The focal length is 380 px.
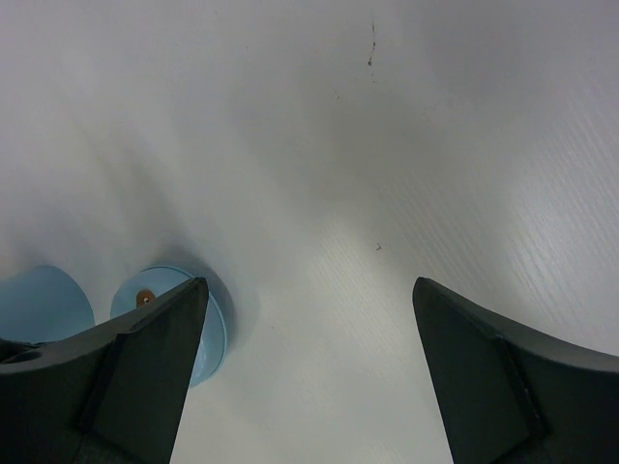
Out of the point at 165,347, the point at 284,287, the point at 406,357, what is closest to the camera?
the point at 165,347

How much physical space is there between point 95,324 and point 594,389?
1.471 feet

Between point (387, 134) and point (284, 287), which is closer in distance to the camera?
point (387, 134)

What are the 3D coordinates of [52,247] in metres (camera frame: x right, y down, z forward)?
(-0.272, 0.012, 0.391)

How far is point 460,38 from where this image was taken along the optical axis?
214 millimetres

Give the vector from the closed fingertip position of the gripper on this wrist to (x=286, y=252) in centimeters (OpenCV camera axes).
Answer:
(-1.9, -0.7, 14.4)

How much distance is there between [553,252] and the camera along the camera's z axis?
22.8 centimetres

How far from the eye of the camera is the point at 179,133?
297 mm

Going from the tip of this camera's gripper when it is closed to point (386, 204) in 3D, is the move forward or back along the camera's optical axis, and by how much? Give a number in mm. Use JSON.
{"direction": "forward", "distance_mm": 106}

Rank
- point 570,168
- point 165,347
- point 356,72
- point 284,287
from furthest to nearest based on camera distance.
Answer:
point 284,287
point 356,72
point 570,168
point 165,347

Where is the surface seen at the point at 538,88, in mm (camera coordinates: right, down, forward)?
(124, -82, 207)

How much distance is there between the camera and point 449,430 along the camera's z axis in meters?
0.113

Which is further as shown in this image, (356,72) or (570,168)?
(356,72)

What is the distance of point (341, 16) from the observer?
233 millimetres

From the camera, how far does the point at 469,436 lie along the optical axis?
0.097 metres

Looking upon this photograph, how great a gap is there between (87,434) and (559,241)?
0.811 ft

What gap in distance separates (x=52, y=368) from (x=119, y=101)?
303 mm

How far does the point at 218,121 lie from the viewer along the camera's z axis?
0.282 metres

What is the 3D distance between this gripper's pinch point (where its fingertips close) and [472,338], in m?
0.069

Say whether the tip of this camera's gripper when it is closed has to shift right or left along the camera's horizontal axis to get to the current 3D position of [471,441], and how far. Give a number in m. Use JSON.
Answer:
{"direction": "right", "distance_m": 0.042}

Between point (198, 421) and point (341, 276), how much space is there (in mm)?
236

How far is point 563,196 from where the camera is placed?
0.714ft

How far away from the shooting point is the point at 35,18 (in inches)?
12.49

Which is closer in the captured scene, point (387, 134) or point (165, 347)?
point (165, 347)

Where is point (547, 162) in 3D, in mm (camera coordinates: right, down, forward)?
(135, -42, 216)

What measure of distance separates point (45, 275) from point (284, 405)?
280 mm
